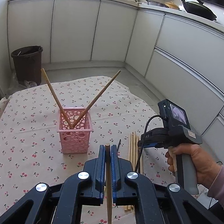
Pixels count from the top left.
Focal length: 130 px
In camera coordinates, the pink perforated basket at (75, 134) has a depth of 283 mm.
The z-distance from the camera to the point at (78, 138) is 296 mm.
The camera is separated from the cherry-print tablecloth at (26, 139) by 330 mm.
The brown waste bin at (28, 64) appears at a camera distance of 784 mm.
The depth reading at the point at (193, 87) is 778 mm.
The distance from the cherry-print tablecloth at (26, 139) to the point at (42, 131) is 60 mm.
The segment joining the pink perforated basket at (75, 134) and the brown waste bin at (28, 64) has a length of 817 mm.
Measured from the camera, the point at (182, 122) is 275 mm away.
